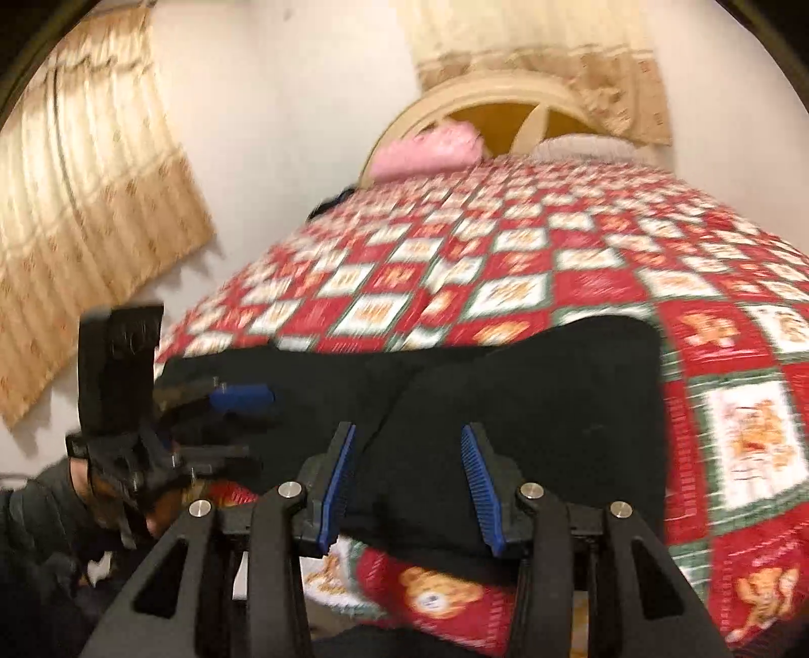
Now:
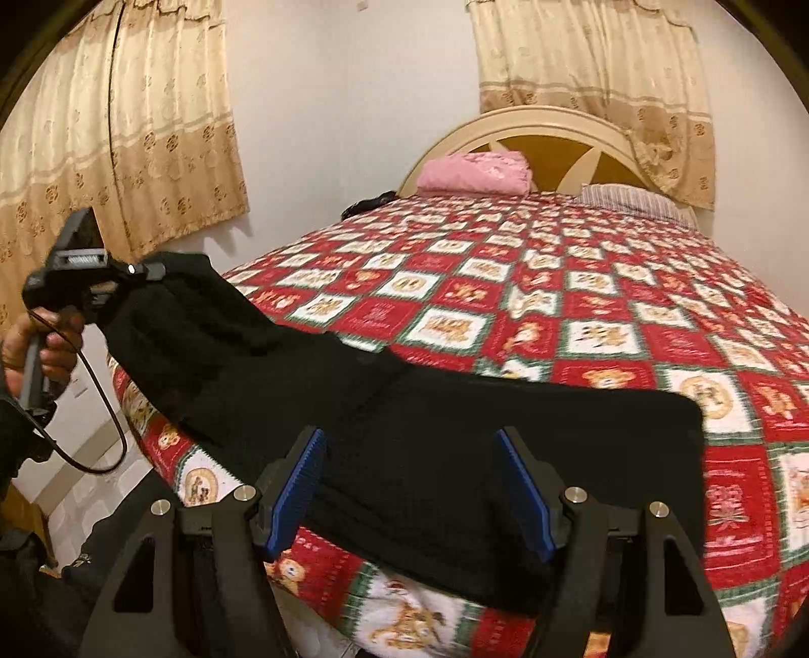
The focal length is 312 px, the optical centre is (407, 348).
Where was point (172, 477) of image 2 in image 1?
hidden
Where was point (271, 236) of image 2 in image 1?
[245, 253]
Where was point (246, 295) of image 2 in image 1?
[215, 318]
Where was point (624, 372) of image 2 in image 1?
[519, 324]
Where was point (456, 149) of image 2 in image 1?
[403, 133]
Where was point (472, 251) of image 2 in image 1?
[408, 233]
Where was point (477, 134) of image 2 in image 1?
[421, 115]
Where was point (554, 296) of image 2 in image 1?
[478, 262]
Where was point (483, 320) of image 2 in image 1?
[404, 299]
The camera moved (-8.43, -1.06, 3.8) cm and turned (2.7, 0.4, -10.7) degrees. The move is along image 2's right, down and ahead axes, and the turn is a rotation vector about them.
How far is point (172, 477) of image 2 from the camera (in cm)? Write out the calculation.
In image 1: hidden, so can't triangulate
Estimated depth ≈ 20.4 cm
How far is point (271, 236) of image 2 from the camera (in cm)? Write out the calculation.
In image 1: (245, 253)
Lens distortion: too large to triangulate
Estimated depth ≈ 165.4 cm
